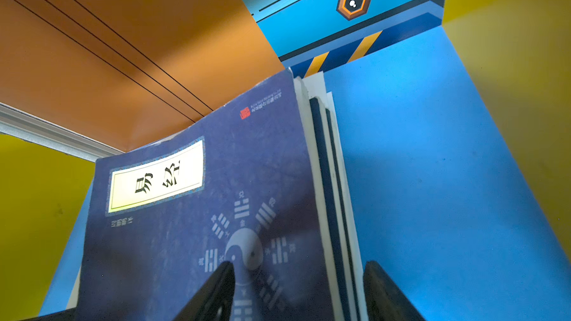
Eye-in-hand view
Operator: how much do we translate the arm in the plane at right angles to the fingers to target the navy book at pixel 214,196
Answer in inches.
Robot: 1.9 inches left, 0.3 inches up
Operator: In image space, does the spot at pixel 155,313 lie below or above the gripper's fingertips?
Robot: below
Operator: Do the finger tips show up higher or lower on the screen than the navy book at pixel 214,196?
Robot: lower
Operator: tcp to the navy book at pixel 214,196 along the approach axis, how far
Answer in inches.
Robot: ~1.6 inches
